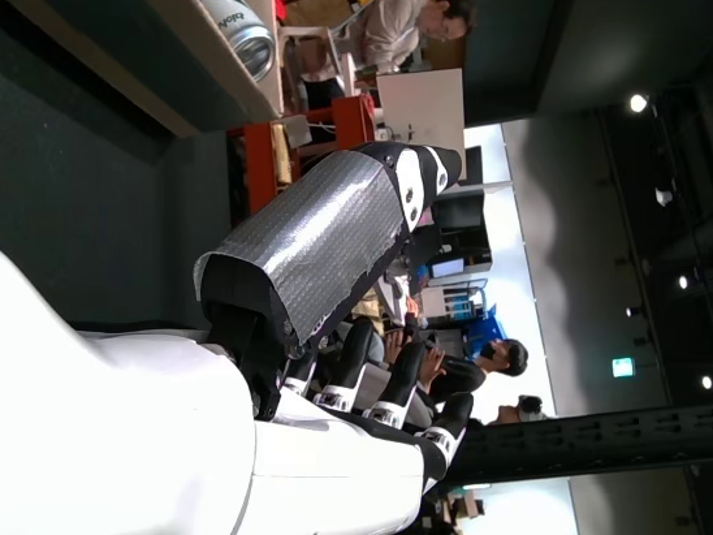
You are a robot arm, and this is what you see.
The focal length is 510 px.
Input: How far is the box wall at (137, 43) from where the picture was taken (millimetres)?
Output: 324 mm.
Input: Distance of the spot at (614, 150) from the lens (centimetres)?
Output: 554.2 cm.
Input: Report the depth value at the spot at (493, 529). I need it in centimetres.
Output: 529.9 cm.
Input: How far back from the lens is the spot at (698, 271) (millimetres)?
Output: 5219 mm.
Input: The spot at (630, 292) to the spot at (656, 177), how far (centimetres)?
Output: 127.6 cm.
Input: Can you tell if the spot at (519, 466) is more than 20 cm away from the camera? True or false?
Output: True.
